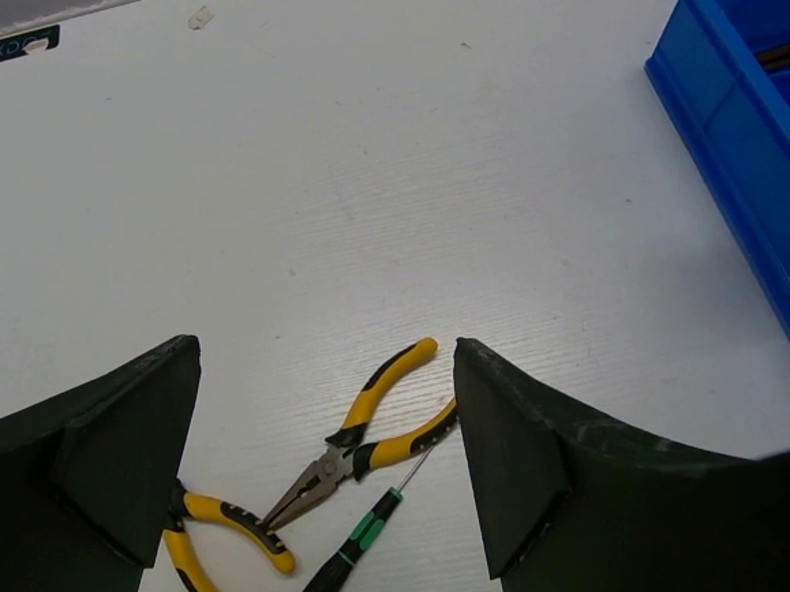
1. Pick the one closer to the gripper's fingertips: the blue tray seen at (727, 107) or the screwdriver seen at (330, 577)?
screwdriver
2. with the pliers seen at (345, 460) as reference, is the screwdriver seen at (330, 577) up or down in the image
down
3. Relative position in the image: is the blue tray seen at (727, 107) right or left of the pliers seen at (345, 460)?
right
